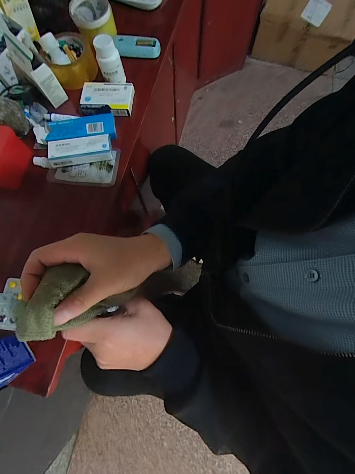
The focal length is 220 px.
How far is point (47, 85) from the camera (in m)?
0.420
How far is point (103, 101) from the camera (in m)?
0.441
